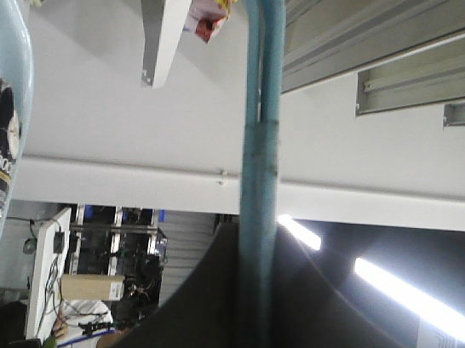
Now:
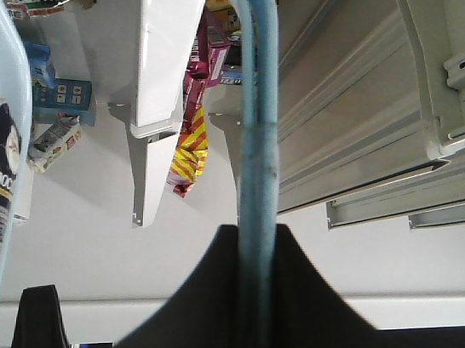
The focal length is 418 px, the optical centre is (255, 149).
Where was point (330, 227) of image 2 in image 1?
[357, 114]
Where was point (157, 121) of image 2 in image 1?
out of view
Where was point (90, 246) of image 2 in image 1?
[94, 102]
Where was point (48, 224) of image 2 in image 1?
[47, 72]
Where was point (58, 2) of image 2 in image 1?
out of view
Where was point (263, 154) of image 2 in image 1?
moved
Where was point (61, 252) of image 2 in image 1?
[62, 104]
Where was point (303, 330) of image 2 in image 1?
on the gripper
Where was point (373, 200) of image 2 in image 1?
[416, 86]
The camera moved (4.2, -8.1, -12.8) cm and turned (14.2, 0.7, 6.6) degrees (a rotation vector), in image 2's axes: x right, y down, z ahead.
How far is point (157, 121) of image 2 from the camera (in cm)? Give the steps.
Match in image 1: out of view, so can't triangulate
Depth ≈ 35.1 cm
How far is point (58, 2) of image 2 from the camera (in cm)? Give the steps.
Match in image 1: out of view, so can't triangulate
Depth ≈ 66.0 cm
